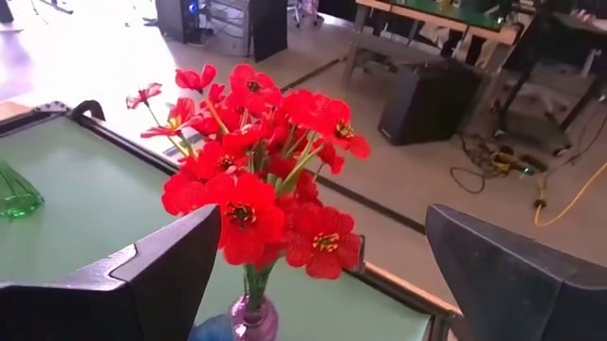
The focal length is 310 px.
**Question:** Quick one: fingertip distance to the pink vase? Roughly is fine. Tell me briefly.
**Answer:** From the fingertips, the distance to the pink vase comes to 27 cm.

